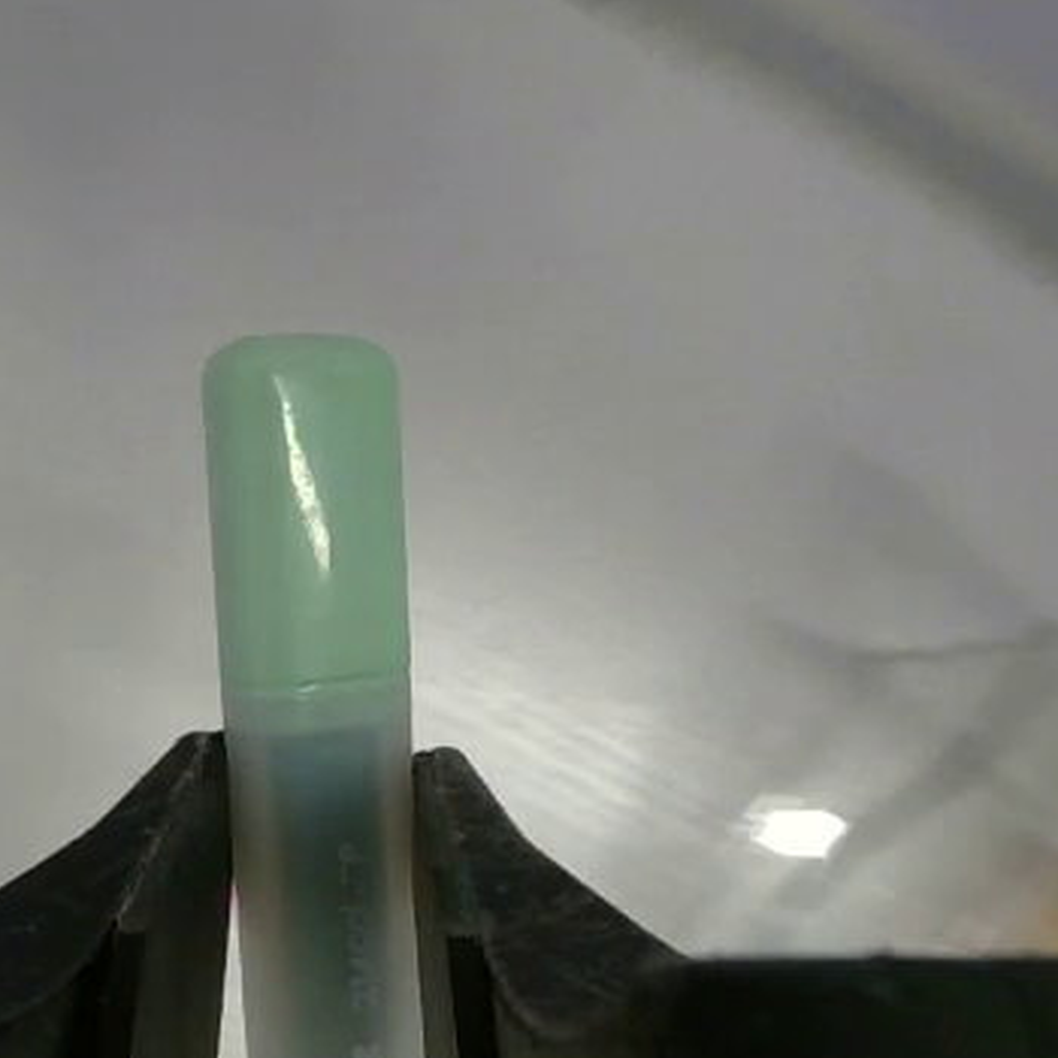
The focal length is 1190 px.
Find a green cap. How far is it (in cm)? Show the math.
Pixel: (306, 436)
Endpoints: (297, 335), (315, 685)
Apparent span = sqrt((315 - 297)**2 + (685 - 335)**2) = 350 px
Physical span ~ 3.8 cm
Distance from the camera = focal length * physical span / apparent span = 1190 * 3.8 / 350 = 12.9 cm
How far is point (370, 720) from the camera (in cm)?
13.2
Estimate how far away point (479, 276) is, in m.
0.26
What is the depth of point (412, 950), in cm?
13.7
